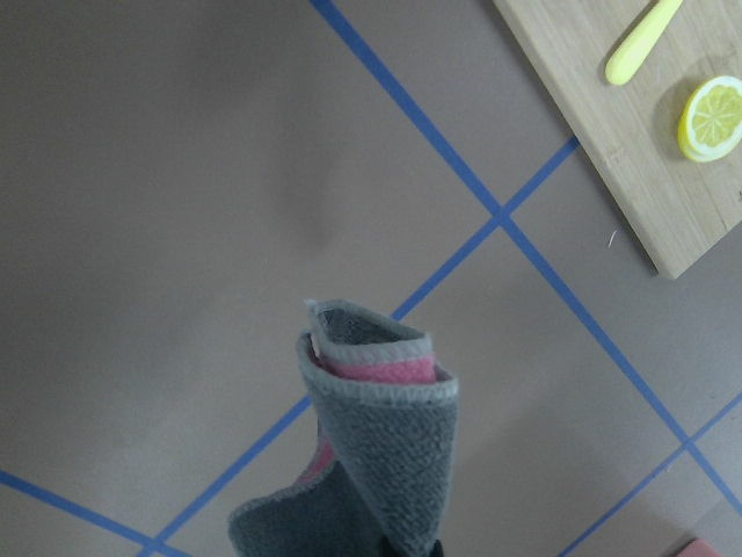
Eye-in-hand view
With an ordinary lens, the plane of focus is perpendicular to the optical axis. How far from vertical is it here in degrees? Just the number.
62
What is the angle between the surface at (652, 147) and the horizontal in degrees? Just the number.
1
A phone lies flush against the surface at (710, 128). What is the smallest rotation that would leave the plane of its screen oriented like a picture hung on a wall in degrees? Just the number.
88
